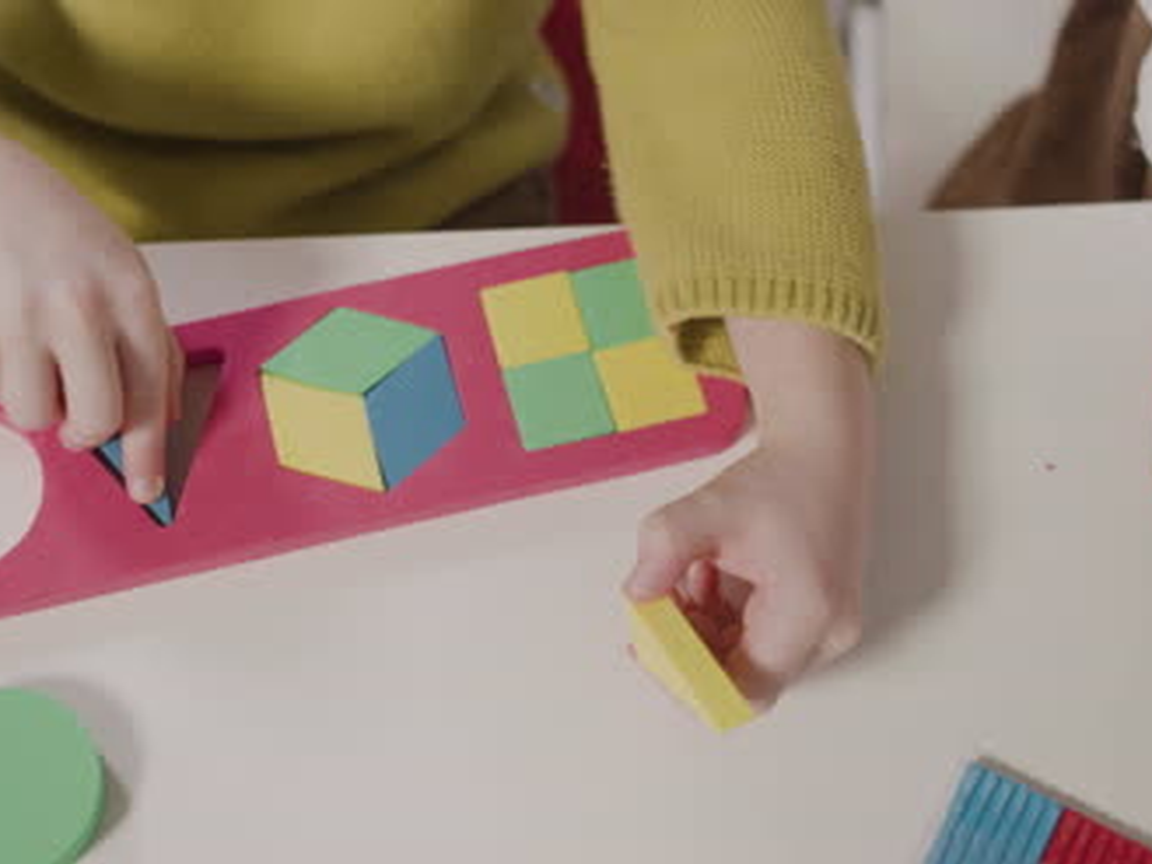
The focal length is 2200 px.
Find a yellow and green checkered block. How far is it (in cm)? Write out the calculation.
Position in the image: (586, 358)
Edge pixels: (484, 299), (698, 414)
Size in pixels = sqrt((698 - 484)^2 + (414 - 299)^2) = 243 px
Actual size ≈ 8.2 cm
Depth = focal length * actual size / size in pixels = 2200 * 8.2 / 243 = 74.2 cm
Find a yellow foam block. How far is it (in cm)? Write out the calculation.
Position in the image: (684, 662)
Edge pixels: (632, 603), (737, 725)
Size in pixels = sqrt((737 - 632)^2 + (725 - 603)^2) = 161 px
Actual size ≈ 4.9 cm
Depth = focal length * actual size / size in pixels = 2200 * 4.9 / 161 = 67.0 cm
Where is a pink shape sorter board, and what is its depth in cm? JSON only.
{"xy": [222, 466], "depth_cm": 72.0}
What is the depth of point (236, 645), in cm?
69.7
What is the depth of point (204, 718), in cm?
68.5
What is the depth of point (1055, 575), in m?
0.71
